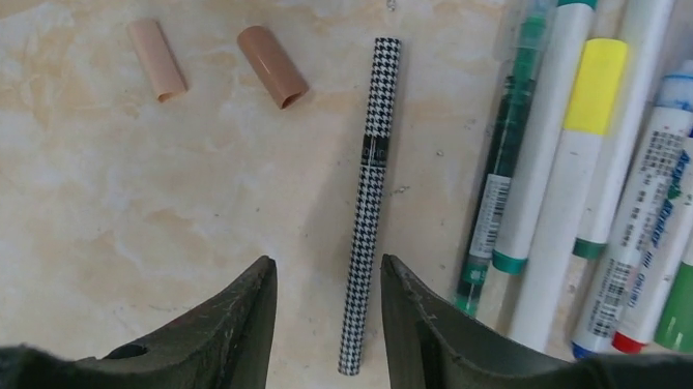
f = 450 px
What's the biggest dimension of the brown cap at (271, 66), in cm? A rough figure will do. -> 3 centimeters
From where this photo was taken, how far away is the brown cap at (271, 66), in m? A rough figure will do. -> 0.17 meters
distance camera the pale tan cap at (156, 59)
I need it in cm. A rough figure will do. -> 18 centimeters
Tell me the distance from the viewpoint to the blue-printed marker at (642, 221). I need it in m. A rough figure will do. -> 0.15 meters
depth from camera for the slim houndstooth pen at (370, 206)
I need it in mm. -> 166 millimeters
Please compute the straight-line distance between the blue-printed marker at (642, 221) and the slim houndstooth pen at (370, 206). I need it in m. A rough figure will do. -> 0.09 meters
